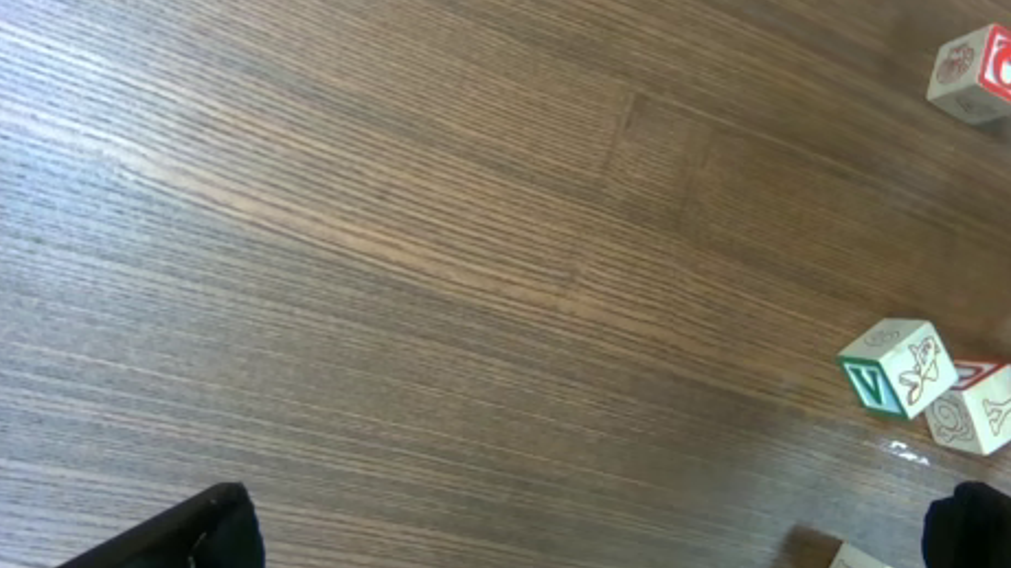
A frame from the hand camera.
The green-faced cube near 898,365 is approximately 1.5 inches in width.
